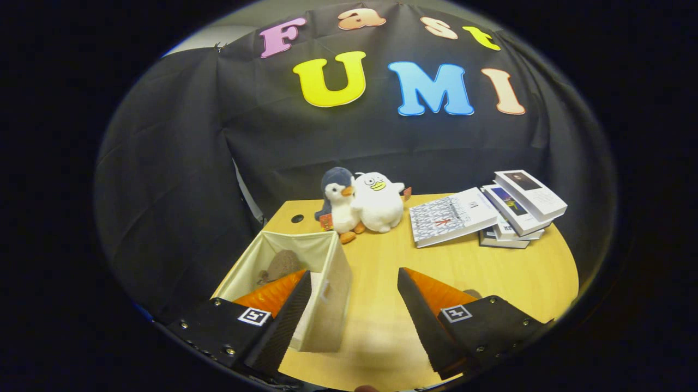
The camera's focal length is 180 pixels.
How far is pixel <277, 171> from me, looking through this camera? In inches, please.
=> 30.6 in, roughly.
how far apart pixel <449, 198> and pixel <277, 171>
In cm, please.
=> roughly 74.2 cm
